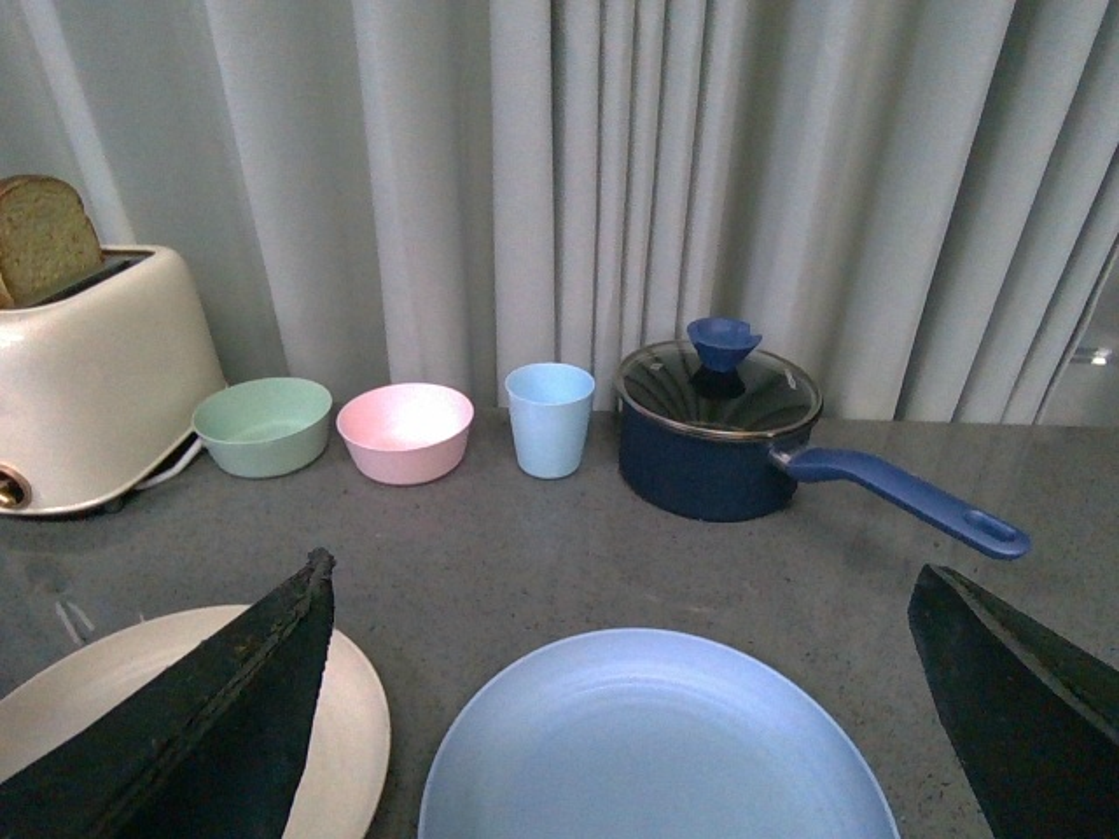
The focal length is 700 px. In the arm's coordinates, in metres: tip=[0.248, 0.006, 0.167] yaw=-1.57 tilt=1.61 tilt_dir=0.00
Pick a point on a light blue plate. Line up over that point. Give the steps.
Light blue plate: at (656, 743)
Where the gripper would land: below the picture
Offset right in the picture ~ 0.039 m
Offset up in the picture ~ 0.178 m
Picture right, in the arm's axes = (cos(yaw), sin(yaw)) = (cos(-1.57), sin(-1.57)) = (0.001, -1.000)
Picture up, in the arm's axes = (-sin(yaw), cos(yaw)) = (1.000, 0.001)
Move = offset right * picture right + offset up * picture up = 0.039 * (0.001, -1.000) + 0.178 * (1.000, 0.001) = (0.178, -0.039) m
Goal = tip + move = (0.248, 0.006) + (0.178, -0.039) = (0.426, -0.033) m
Distance to move = sqrt(0.178**2 + (-0.039)**2) = 0.182 m
Lined up before the move (within 0.02 m)? 0.182 >= 0.02, so no
